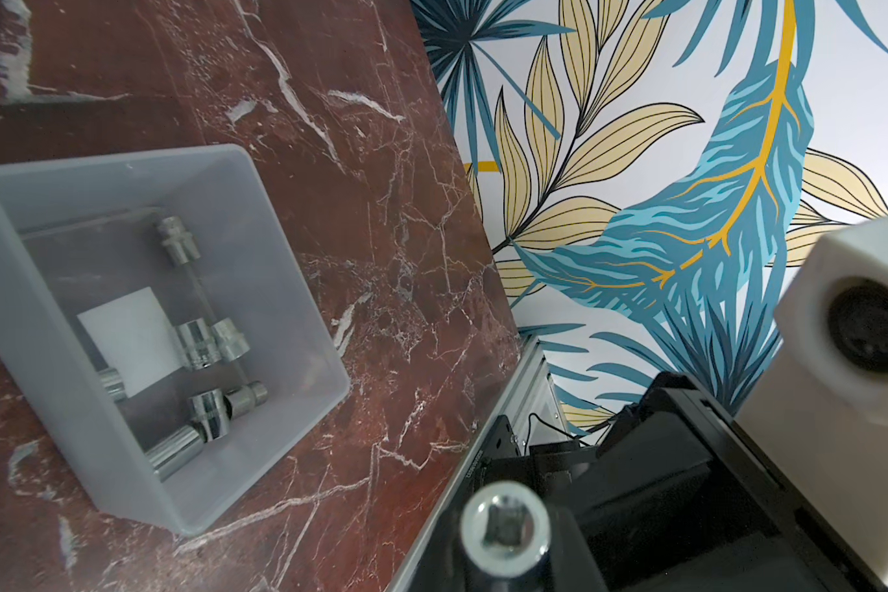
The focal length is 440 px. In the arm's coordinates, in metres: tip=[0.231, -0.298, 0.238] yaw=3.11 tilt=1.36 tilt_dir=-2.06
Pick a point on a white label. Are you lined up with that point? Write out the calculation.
White label: at (127, 326)
Going straight down, the gripper lands at: (7, 562)
Error right in the picture: about -0.002 m
Error up in the picture: about 0.100 m
Picture right, in the arm's axes = (cos(yaw), sin(yaw)) = (cos(3.11), sin(3.11)) = (-1.000, 0.032)
Picture up, in the arm's axes = (-sin(yaw), cos(yaw)) = (-0.032, -1.000)
Move = error right * picture right + error up * picture up = -0.002 * (-1.000, 0.032) + 0.100 * (-0.032, -1.000) = (-0.001, -0.100) m
Goal = tip + move = (0.231, -0.298) + (-0.001, -0.100) = (0.230, -0.398) m
Length of the move = sqrt((-0.001)^2 + (-0.100)^2) = 0.100 m
Lined up (within 0.02 m)? 0.100 >= 0.02, so no
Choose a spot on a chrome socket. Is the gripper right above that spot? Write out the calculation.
Chrome socket: at (504, 528)
Going straight down, the gripper lands at: (7, 562)
Error right in the picture: about -0.012 m, ignoring height (the point only appears right of the landing spot because of the viewpoint)
Error up in the picture: about -0.001 m
Picture right, in the arm's axes = (cos(yaw), sin(yaw)) = (cos(3.11), sin(3.11)) = (-1.000, 0.032)
Picture up, in the arm's axes = (-sin(yaw), cos(yaw)) = (-0.032, -1.000)
Move = error right * picture right + error up * picture up = -0.012 * (-1.000, 0.032) + (-0.001) * (-0.032, -1.000) = (0.012, 0.001) m
Goal = tip + move = (0.231, -0.298) + (0.012, 0.001) = (0.243, -0.297) m
Length of the move = sqrt(0.012^2 + 0.001^2) = 0.012 m
Lined up (within 0.02 m)? 0.012 < 0.02, so yes
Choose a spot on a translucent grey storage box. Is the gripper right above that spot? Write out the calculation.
Translucent grey storage box: at (278, 269)
Going straight down, the gripper lands at: (7, 562)
Error right in the picture: about 0.032 m
Error up in the picture: about 0.137 m
Picture right, in the arm's axes = (cos(yaw), sin(yaw)) = (cos(3.11), sin(3.11)) = (-1.000, 0.032)
Picture up, in the arm's axes = (-sin(yaw), cos(yaw)) = (-0.032, -1.000)
Move = error right * picture right + error up * picture up = 0.032 * (-1.000, 0.032) + 0.137 * (-0.032, -1.000) = (-0.036, -0.136) m
Goal = tip + move = (0.231, -0.298) + (-0.036, -0.136) = (0.195, -0.434) m
Length of the move = sqrt((-0.036)^2 + (-0.136)^2) = 0.141 m
Lined up (within 0.02 m)? 0.141 >= 0.02, so no
